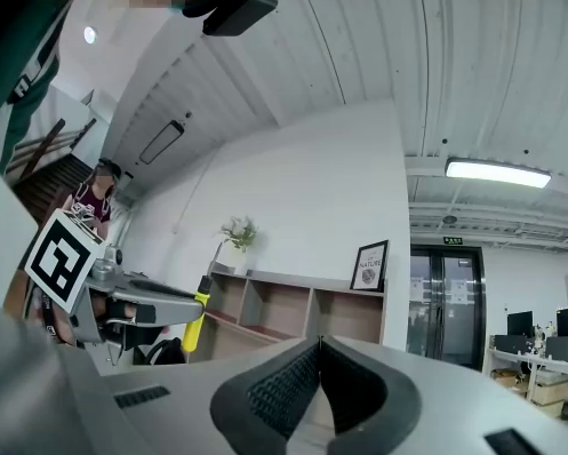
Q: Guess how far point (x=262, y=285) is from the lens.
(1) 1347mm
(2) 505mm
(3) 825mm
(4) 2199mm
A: 3
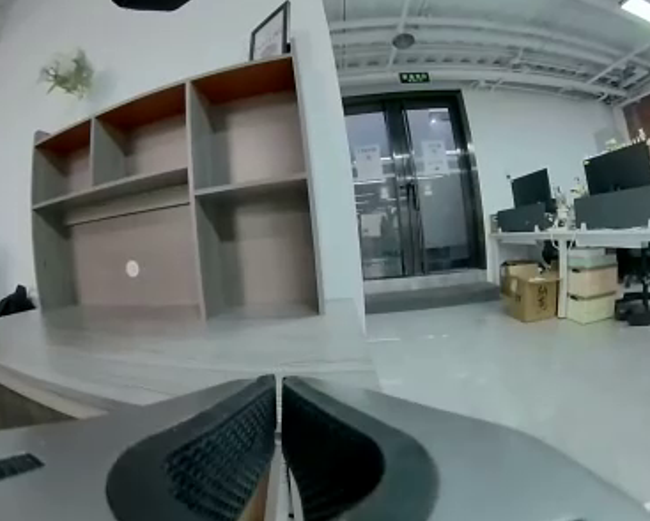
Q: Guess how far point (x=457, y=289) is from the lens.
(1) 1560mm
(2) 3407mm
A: 2
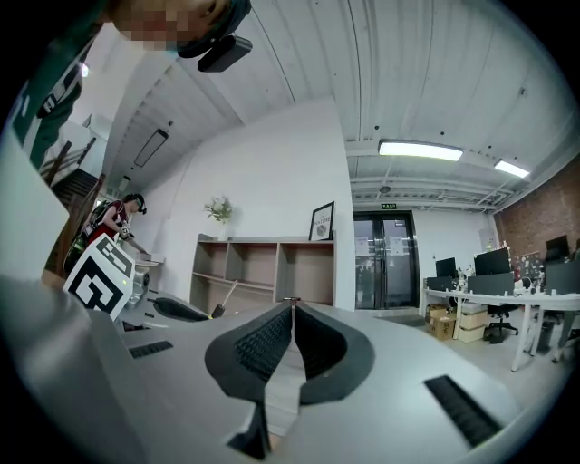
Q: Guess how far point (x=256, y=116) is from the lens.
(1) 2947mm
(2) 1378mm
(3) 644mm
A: 2
